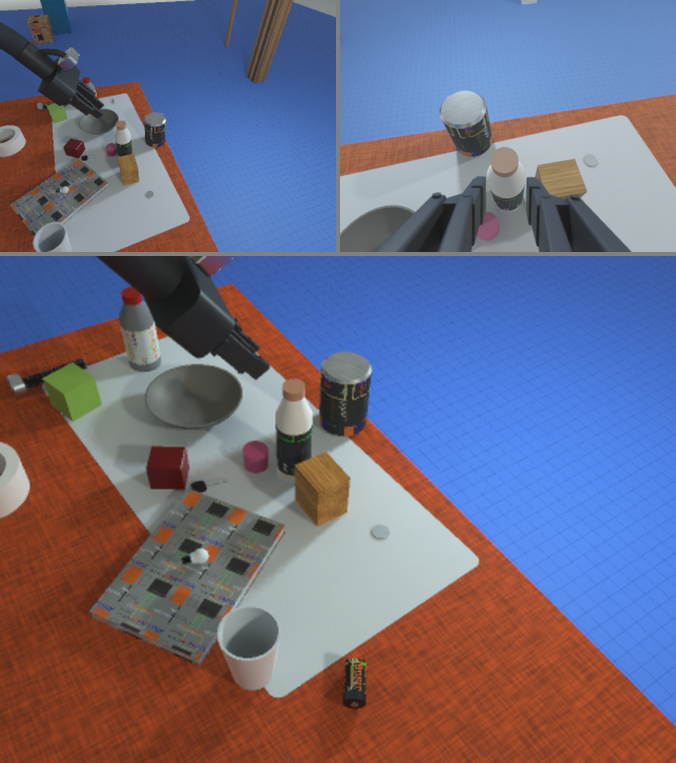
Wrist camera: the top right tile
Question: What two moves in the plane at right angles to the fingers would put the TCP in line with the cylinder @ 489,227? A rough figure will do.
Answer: Left: 3 cm, down: 11 cm.

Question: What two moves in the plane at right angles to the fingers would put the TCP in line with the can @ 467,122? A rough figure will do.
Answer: Left: 6 cm, up: 4 cm.

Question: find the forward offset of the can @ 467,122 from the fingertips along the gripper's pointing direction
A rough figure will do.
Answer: 16 cm.

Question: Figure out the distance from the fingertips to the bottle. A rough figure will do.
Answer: 8 cm.

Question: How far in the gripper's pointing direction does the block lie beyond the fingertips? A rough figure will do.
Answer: 15 cm.

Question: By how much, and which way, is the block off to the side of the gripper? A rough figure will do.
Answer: Right: 8 cm.

